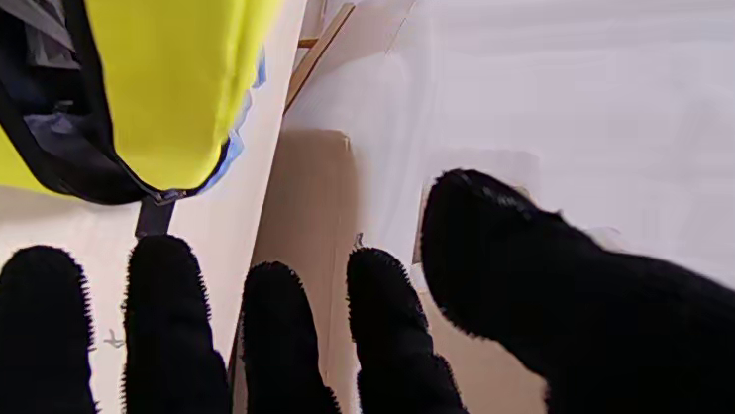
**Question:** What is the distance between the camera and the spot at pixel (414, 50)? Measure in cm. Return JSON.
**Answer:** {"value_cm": 71.5}

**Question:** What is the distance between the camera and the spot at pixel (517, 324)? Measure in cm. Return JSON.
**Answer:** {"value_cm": 7.5}

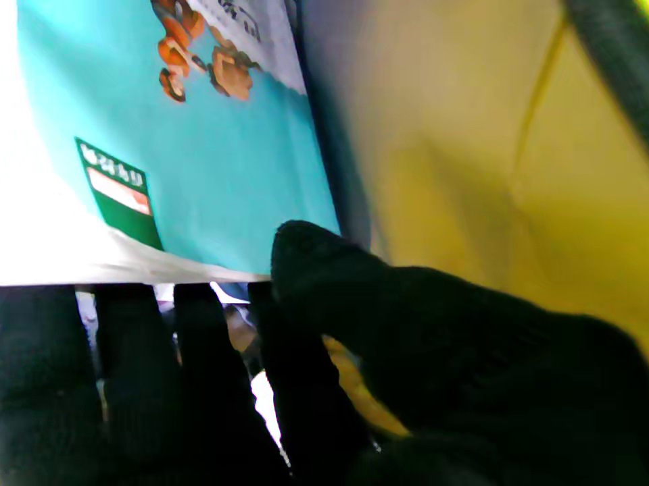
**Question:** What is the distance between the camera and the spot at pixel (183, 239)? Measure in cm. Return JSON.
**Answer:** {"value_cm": 10.5}

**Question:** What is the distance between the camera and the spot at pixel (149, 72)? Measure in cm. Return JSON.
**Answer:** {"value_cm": 10.8}

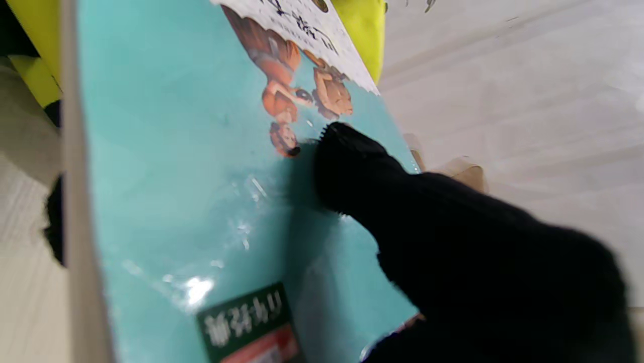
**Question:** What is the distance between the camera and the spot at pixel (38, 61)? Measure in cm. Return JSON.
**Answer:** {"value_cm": 15.1}

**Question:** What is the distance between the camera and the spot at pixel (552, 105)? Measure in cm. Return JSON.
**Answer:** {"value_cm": 51.9}

